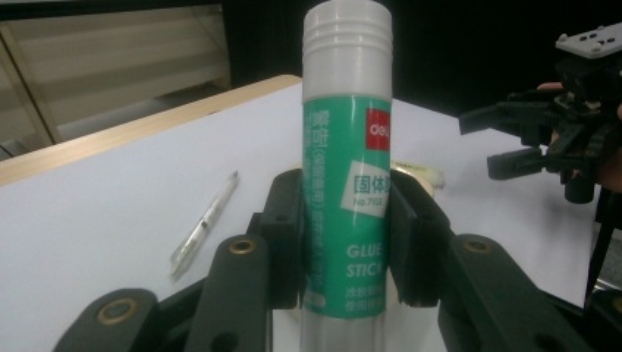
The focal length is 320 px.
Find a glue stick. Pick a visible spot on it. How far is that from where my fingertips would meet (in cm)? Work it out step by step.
Where the fingertips would meet: at (340, 194), depth ≈ 11.2 cm
Glue stick: at (346, 38), depth ≈ 8.6 cm
Forward = object depth - fingertip depth = 8.6 - 11.2 = -2.6 cm
Right of the fingertips ≈ -0.1 cm
Down from the fingertips ≈ -4.4 cm
Total distance = sqrt(forward^2 + right^2 + down^2) = sqrt((-2.6)^2 + (-0.1)^2 + (-4.4)^2) = 5.1 cm
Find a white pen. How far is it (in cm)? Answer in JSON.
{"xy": [182, 257], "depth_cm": 26.4}
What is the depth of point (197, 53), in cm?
164.3
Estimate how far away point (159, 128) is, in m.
0.498
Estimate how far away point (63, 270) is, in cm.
25.6
